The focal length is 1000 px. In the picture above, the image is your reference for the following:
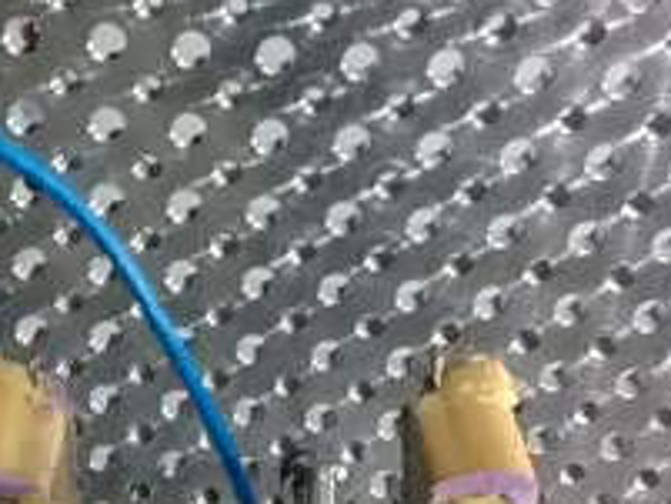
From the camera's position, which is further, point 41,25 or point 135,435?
point 135,435

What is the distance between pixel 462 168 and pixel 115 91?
3.42 inches

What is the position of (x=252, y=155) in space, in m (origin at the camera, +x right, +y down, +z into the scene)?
(-0.021, -0.024, 0.247)

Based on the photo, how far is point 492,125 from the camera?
0.810 ft

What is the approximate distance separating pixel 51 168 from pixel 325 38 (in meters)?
0.07

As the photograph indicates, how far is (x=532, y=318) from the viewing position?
0.887ft

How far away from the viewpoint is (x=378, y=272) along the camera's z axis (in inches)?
10.34

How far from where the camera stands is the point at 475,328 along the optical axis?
271 millimetres

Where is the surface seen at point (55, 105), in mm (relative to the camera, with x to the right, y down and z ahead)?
(-68, -36, 238)

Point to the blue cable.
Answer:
(18,168)

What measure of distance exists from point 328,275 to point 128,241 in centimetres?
5.3

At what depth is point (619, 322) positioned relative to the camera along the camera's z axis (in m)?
0.27

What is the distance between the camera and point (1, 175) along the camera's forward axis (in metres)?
0.24

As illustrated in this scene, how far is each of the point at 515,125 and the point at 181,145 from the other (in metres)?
0.08

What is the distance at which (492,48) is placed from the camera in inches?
9.40

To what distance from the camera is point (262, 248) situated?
0.26 m
